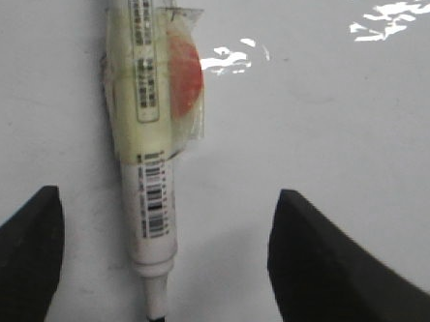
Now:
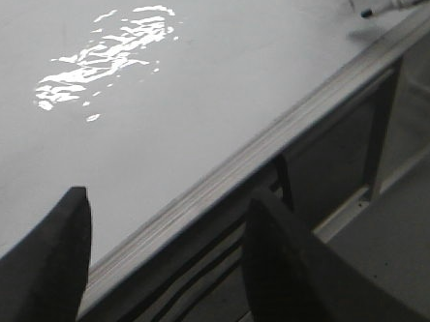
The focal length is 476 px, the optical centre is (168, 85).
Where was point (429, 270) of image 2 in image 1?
out of view
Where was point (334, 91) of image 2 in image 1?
out of view
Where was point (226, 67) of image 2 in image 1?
out of view
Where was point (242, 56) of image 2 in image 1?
out of view
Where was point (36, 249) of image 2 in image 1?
on the gripper
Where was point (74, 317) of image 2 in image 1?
on the gripper
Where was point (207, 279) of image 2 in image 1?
out of view
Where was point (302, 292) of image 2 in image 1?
on the gripper
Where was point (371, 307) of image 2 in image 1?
on the gripper
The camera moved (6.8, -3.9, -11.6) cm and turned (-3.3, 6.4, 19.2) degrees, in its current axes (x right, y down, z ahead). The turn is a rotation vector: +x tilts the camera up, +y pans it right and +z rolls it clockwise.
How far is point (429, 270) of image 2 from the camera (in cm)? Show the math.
Same point in image 1: out of view, so can't triangulate
Estimated depth ≈ 101.5 cm
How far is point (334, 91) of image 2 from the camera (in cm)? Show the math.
Same point in image 1: out of view, so can't triangulate
Estimated depth ≈ 33.7 cm
